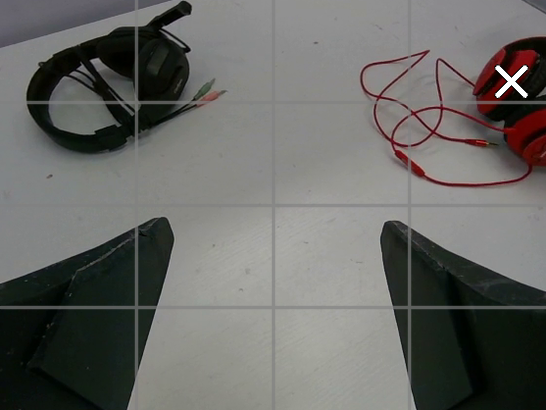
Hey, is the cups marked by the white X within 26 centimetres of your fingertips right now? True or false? false
